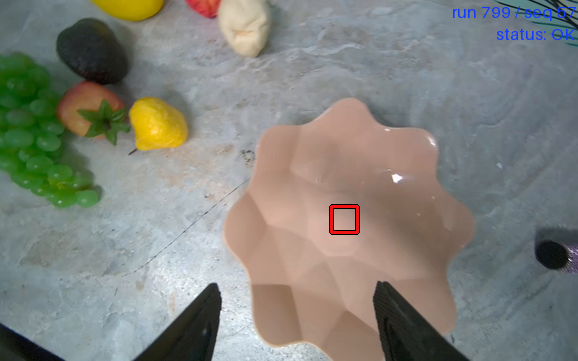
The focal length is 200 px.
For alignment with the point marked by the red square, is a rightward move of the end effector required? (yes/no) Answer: Yes.
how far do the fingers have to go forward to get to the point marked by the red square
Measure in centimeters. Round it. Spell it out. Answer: Fifteen centimetres.
